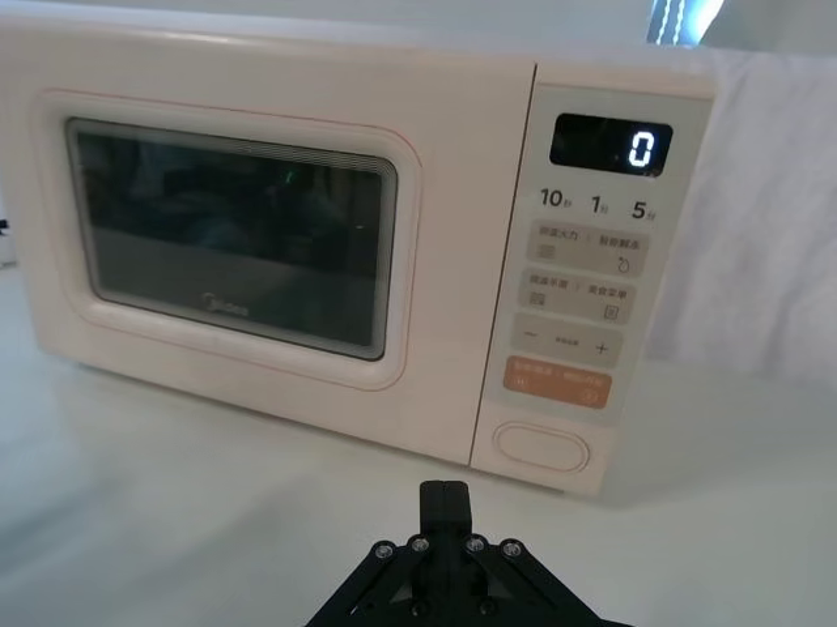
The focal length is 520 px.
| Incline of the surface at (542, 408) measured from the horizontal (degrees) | 89 |
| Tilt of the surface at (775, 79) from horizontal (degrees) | 86 |
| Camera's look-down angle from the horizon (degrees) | 25 |
